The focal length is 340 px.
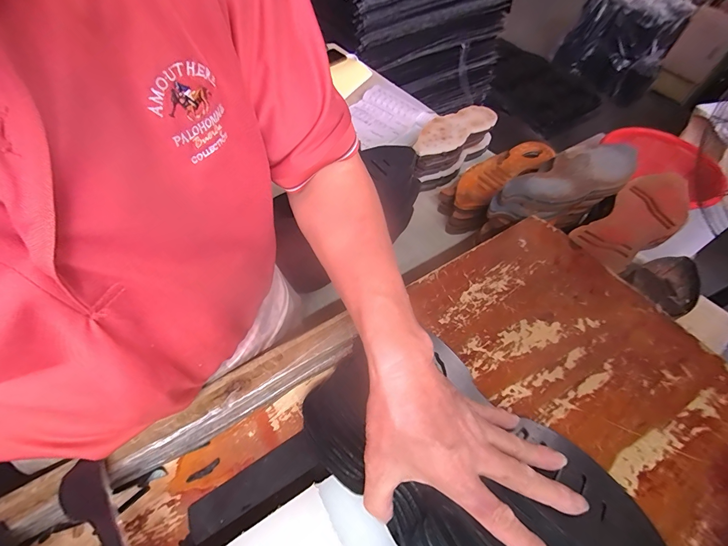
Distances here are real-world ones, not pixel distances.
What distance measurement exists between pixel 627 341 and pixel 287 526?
40.1 cm

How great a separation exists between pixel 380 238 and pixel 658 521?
1.147 feet

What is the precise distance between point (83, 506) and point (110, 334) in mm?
181

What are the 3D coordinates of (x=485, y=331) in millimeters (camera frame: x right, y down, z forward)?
(142, 69, 395)

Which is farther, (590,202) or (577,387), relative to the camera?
(590,202)

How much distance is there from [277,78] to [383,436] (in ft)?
0.87

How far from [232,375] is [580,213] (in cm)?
64.6

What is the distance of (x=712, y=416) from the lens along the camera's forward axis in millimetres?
342

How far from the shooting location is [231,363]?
1.188 ft

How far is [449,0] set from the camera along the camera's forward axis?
1.44 metres

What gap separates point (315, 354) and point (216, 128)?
23.5cm

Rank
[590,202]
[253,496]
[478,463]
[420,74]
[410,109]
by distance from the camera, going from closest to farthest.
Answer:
[478,463] → [253,496] → [590,202] → [410,109] → [420,74]

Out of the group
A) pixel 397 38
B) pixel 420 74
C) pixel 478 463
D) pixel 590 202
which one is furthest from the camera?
pixel 420 74

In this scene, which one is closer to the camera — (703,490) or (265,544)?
(265,544)

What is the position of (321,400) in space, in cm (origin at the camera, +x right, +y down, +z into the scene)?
(-4.4, 13.3, 35.3)

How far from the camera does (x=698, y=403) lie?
350 mm

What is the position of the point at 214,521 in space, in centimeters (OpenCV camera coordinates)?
(-12.9, 21.5, 29.2)

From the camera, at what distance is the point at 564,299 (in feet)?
1.37

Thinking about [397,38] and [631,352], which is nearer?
[631,352]

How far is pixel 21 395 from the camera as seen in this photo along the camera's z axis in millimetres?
238

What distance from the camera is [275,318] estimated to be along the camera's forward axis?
16.28 inches

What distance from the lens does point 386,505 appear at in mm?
258

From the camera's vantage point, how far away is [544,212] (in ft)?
1.81
